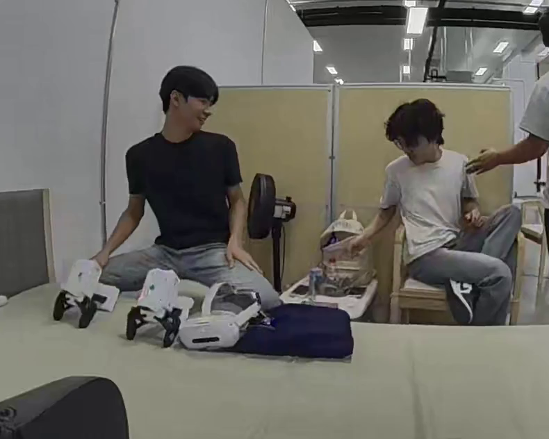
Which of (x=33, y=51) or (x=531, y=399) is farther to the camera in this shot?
(x=33, y=51)

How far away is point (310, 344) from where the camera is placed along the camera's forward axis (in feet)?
3.156

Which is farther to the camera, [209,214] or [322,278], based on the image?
[322,278]

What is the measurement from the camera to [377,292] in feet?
6.596

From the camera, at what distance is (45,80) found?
1452 mm

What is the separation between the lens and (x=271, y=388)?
2.644 ft

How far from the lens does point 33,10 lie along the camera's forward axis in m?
1.296

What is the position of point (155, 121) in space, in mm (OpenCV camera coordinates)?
(-728, -567, 2273)

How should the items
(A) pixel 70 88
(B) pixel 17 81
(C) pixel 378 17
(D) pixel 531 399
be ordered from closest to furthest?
(D) pixel 531 399 → (B) pixel 17 81 → (A) pixel 70 88 → (C) pixel 378 17

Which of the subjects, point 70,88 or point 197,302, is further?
point 70,88

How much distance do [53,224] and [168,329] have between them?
0.913 meters

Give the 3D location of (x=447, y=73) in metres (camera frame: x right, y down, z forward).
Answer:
(3.047, -2.632, 6.247)

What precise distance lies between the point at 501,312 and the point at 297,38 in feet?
16.166

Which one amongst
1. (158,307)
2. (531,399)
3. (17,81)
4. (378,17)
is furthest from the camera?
(378,17)

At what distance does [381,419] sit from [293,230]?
5.087 ft

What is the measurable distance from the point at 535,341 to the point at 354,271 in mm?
1112

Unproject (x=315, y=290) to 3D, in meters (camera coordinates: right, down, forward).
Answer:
(0.188, 0.339, 1.868)

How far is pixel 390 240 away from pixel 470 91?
914 mm

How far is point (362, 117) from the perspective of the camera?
6.790ft

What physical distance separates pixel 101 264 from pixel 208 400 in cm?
92.7

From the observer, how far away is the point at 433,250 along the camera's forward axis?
1578mm

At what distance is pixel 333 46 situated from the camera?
21.638 feet

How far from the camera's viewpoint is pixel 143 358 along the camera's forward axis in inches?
37.08
